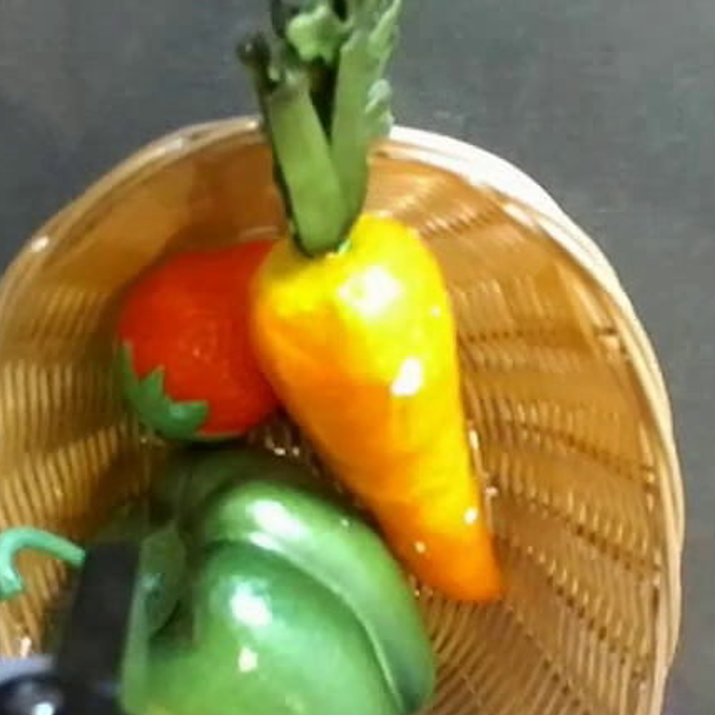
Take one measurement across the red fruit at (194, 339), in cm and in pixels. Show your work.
Actual size ≈ 4.2 cm
Opposite edges: (192, 251), (198, 438)
Size in pixels = √((198 - 192)² + (438 - 251)²) = 187 px
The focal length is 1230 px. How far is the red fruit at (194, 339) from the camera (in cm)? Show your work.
Depth = focal length × actual size / size in pixels = 1230 × 4.2 / 187 = 27.6 cm
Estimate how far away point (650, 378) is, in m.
0.263
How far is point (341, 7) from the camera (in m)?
0.206
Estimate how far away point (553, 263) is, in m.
0.258
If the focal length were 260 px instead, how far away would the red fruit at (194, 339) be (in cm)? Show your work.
Depth = focal length × actual size / size in pixels = 260 × 4.2 / 187 = 5.8 cm
